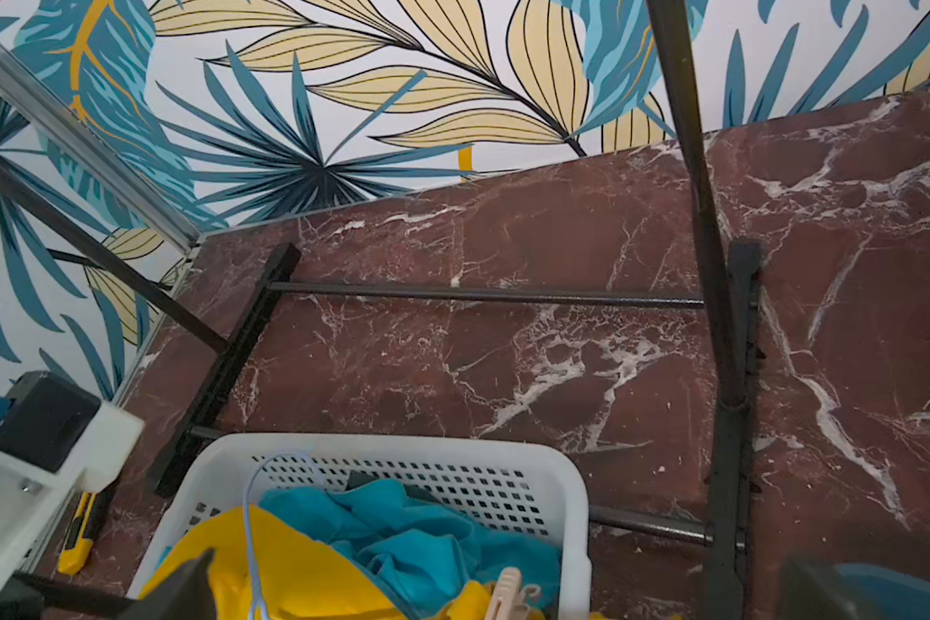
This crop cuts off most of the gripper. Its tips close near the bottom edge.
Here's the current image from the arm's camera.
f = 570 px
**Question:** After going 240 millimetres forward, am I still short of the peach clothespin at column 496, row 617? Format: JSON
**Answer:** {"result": false}

